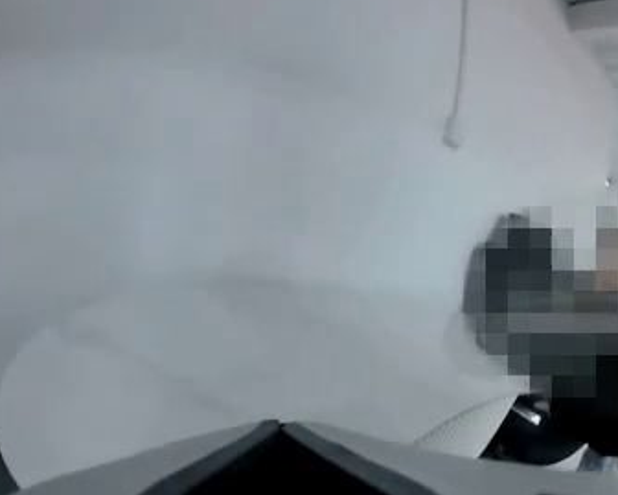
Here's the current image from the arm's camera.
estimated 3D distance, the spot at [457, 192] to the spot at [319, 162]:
560 millimetres
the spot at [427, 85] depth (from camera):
854 millimetres
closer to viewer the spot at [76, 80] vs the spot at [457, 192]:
The spot at [76, 80]
